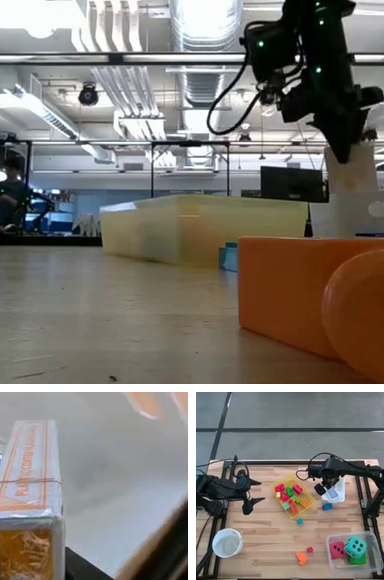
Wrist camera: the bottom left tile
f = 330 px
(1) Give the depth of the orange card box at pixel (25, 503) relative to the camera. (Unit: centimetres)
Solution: 8.0 cm
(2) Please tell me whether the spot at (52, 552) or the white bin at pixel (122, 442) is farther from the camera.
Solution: the white bin at pixel (122, 442)
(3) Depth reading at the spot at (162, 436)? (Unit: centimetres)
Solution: 24.4 cm
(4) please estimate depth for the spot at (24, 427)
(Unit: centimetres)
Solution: 14.5 cm
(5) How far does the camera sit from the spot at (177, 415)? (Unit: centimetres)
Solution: 23.1 cm
